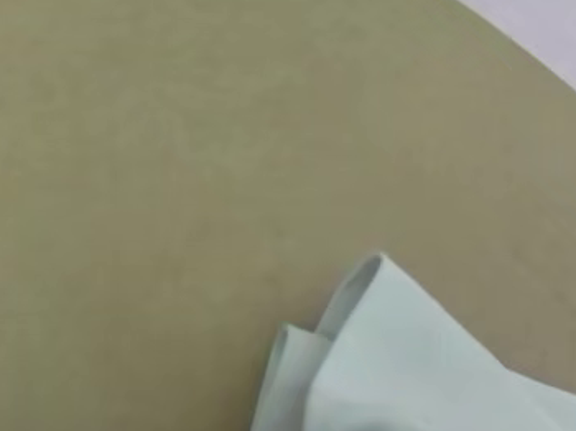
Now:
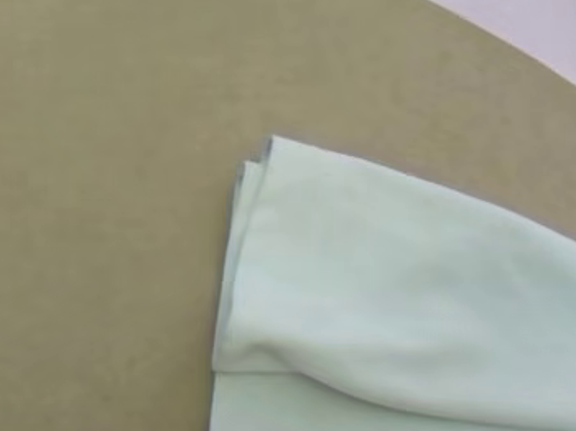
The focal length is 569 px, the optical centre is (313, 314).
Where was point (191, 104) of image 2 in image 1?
[208, 224]
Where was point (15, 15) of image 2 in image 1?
out of view
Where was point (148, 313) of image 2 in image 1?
out of view
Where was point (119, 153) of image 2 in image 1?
[83, 303]
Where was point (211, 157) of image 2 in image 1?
[225, 325]
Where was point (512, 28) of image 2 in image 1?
out of view
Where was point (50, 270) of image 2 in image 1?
out of view
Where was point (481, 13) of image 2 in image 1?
out of view
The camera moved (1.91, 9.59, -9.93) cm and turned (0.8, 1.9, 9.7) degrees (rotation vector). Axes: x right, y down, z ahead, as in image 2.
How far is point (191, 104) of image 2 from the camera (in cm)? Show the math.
Same point in image 1: (208, 224)
Lens distortion: too large to triangulate
Estimated depth ≈ 29.9 cm
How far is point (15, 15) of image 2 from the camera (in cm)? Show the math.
Same point in image 1: out of view, so can't triangulate
Estimated depth ≈ 28.4 cm
